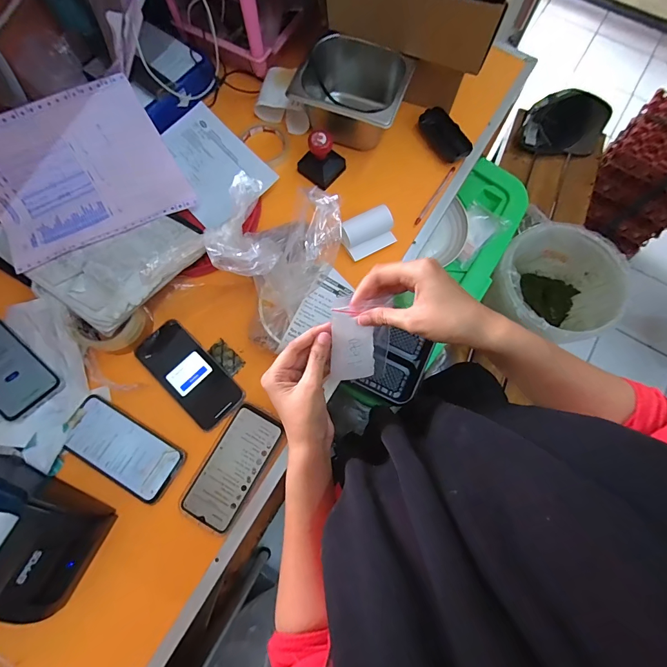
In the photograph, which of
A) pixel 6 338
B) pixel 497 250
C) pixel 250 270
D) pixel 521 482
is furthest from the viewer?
pixel 497 250

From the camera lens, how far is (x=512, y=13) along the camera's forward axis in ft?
3.799

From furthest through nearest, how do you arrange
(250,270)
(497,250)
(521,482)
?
1. (497,250)
2. (250,270)
3. (521,482)

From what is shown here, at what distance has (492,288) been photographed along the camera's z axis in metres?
0.764

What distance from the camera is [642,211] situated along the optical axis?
46.16 inches

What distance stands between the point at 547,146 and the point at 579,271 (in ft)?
1.851

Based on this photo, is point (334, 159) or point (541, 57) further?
point (541, 57)

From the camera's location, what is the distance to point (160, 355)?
1.784ft

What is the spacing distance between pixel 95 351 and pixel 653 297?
1976 mm

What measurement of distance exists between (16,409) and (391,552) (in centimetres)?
55.8

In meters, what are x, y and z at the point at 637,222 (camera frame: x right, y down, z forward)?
(1.012, -0.368, 1.194)

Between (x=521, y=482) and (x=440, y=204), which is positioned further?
(x=440, y=204)

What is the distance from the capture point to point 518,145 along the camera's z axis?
115.4cm

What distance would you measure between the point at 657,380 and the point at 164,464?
6.046ft

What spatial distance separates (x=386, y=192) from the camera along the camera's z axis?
71.3 cm

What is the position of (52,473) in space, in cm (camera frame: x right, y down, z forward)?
(-38.8, 19.4, 49.5)

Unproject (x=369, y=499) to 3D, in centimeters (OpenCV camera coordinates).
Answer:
(2.7, 12.3, 26.6)

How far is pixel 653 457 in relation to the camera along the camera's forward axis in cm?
21.7

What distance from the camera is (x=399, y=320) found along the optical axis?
321 millimetres

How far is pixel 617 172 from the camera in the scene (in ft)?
3.690

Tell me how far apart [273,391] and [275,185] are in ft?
1.361

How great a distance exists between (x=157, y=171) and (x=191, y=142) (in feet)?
0.274

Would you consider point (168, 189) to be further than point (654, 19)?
No
